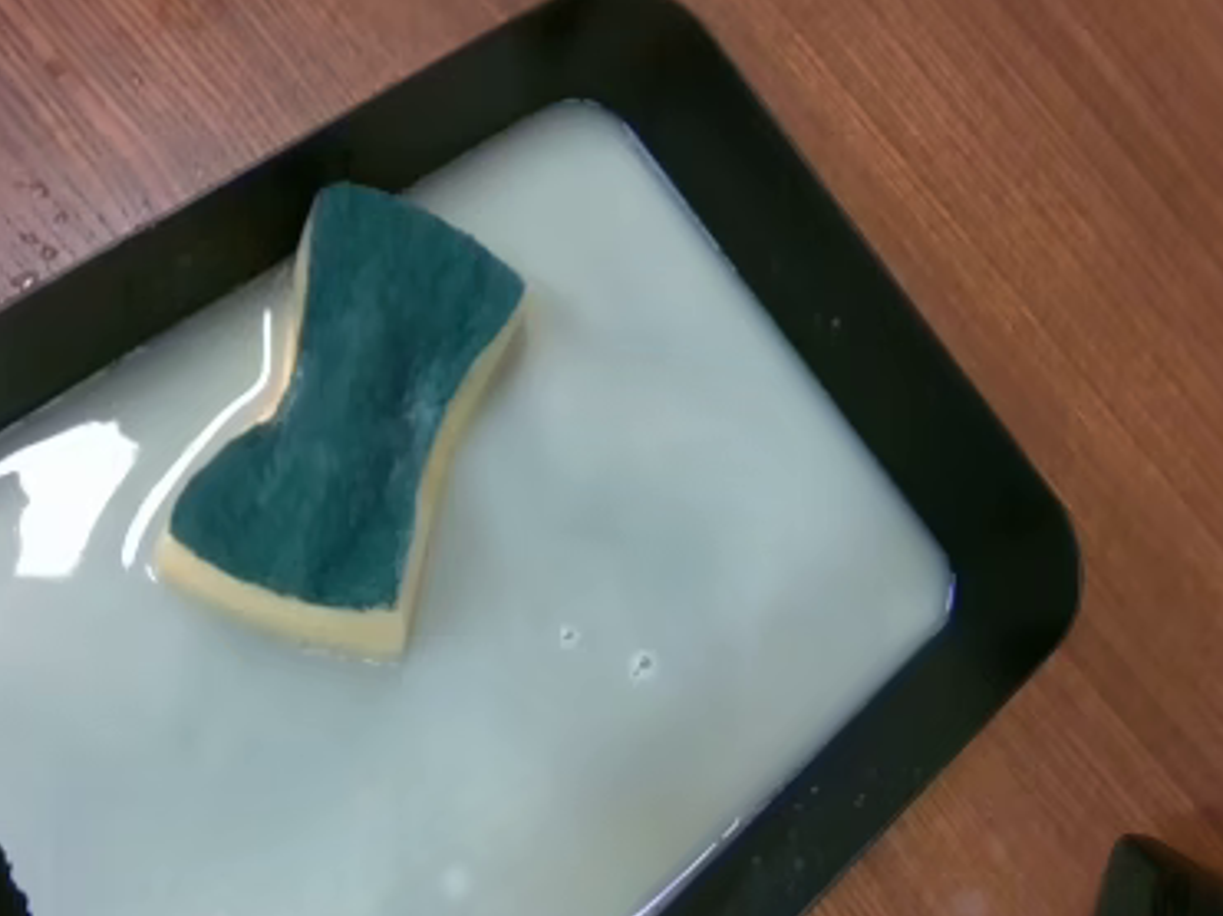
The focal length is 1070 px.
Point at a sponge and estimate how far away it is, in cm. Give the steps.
Location: (291, 545)
Edges: (269, 626), (427, 214)
Apparent size = sqrt((427 - 269)^2 + (626 - 214)^2) = 441 px
True size ≈ 9.4 cm
Depth = focal length * true size / apparent size = 1070 * 9.4 / 441 = 22.8 cm
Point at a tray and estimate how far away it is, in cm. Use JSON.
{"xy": [608, 44], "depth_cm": 26.7}
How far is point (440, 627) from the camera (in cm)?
24.4
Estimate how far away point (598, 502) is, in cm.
26.1
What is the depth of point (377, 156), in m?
0.24
